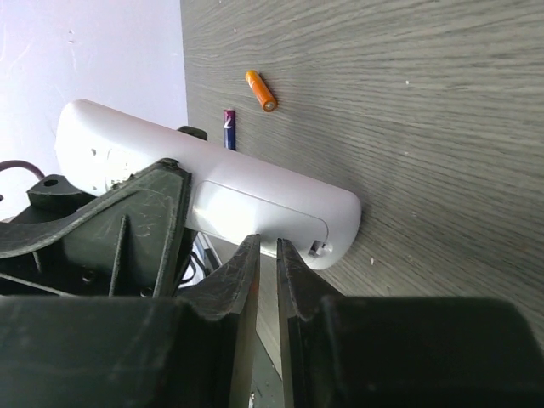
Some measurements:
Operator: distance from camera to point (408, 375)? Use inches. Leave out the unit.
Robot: 1.2
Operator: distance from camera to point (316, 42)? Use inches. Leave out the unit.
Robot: 6.9
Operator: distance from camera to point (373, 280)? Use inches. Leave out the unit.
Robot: 6.1
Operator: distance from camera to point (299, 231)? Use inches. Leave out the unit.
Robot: 5.7
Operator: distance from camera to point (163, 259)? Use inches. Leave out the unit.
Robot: 5.9
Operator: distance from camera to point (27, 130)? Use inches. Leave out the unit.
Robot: 21.6
